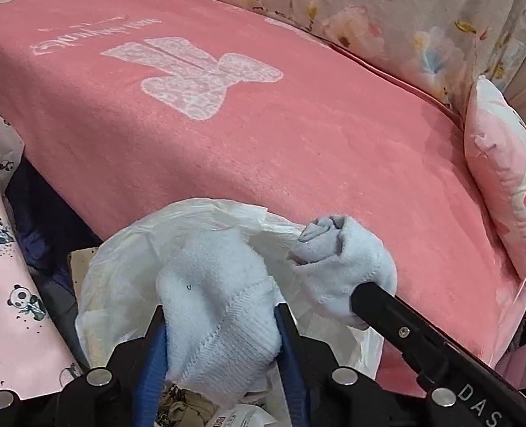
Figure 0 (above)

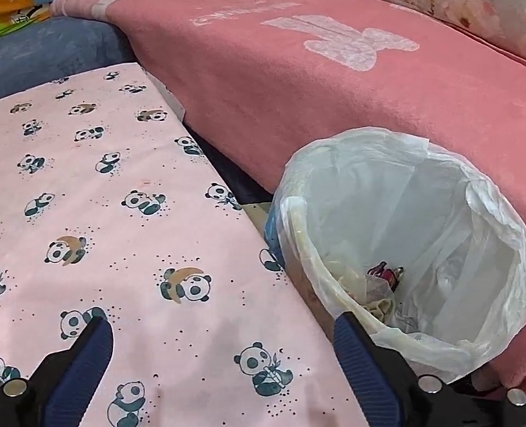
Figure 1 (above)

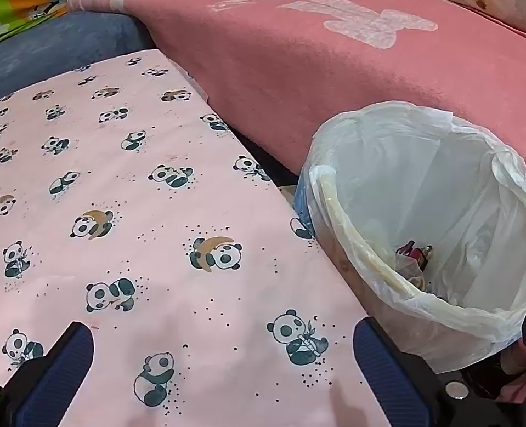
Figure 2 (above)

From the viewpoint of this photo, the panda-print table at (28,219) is 23.9 centimetres away.
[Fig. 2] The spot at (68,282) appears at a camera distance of 20.4 centimetres.
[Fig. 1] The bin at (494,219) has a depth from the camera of 29.2 centimetres.
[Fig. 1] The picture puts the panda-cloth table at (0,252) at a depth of 22.0 centimetres.
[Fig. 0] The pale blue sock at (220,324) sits 10.3 centimetres from the camera.
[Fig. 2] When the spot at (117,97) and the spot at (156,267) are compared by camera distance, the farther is the spot at (117,97).
